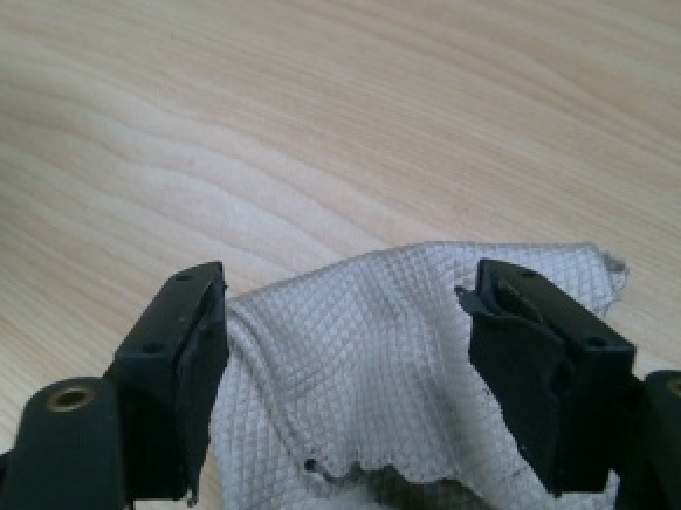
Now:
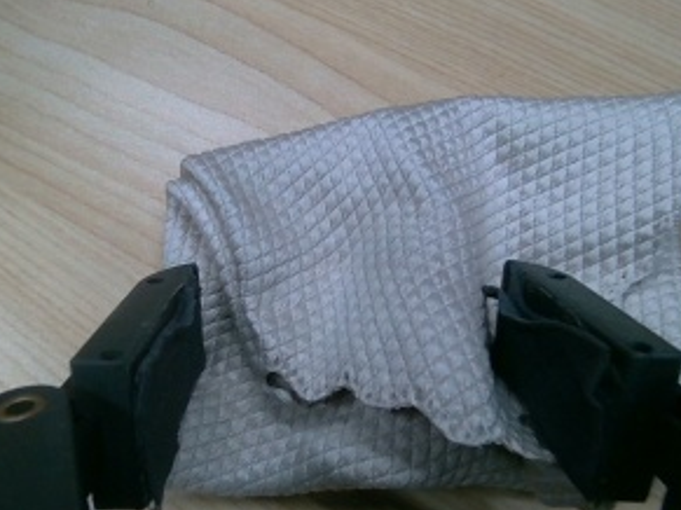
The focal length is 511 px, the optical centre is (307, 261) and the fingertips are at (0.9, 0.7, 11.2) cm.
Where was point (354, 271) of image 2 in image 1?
[360, 374]
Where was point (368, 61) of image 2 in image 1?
[360, 204]
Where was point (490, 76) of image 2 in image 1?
[456, 211]
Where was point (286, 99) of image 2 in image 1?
[298, 238]
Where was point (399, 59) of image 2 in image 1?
[384, 201]
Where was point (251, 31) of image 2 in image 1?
[270, 182]
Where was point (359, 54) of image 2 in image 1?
[353, 198]
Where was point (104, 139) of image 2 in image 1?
[158, 275]
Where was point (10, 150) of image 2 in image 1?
[87, 286]
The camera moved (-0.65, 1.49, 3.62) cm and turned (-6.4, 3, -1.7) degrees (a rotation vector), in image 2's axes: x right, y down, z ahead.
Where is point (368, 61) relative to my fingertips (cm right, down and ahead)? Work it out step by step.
In image 1: (360, 204)
Lens distortion: small
Corrected for the turn = (360, 204) rotated by (6.4, -3, 1.7) degrees = (336, 147)
Disparity in y = 147 - 61 = 86 px
Pixels from centre = 147 - 261 = -114 px
Depth = (focal length * move down - pixels from centre * move ahead) / disparity = (511 * 1.49 - (-114) * 3.62) / 86 = (761.39 - (-412.68)) / 86 = 1174.07 / 86 = 13.7 cm
Right of the camera = (x - centre x) * depth / focal length = (368 - 307) * 13.7 / 511 = 1.6 cm
Down from the camera = (y - centre y) * depth / focal length = (61 - 261) * 13.7 / 511 = -5.4 cm
From the fingertips = (right, down, depth) - fingertips = (1.6, -5.4, 13.7) - (0.9, 0.7, 11.2) = (0.7, -6.1, 2.5) cm
Between the fingers? no
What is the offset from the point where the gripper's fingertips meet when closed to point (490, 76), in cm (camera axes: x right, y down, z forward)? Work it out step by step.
In image 1: (456, 211)
Lens distortion: small
Corrected for the turn = (456, 211) rotated by (6.4, -3, 1.7) degrees = (432, 158)
Disparity in y = 158 - 76 = 82 px
Pixels from centre = 158 - 261 = -103 px
Depth = (focal length * move down - pixels from centre * move ahead) / disparity = (511 * 1.49 - (-103) * 3.62) / 82 = (761.39 - (-372.86)) / 82 = 1134.25 / 82 = 13.8 cm
Right of the camera = (x - centre x) * depth / focal length = (490 - 307) * 13.8 / 511 = 4.9 cm
Down from the camera = (y - centre y) * depth / focal length = (76 - 261) * 13.8 / 511 = -5.0 cm
From the fingertips = (right, down, depth) - fingertips = (4.9, -5.0, 13.8) - (0.9, 0.7, 11.2) = (4.0, -5.7, 2.6) cm
Between the fingers? no
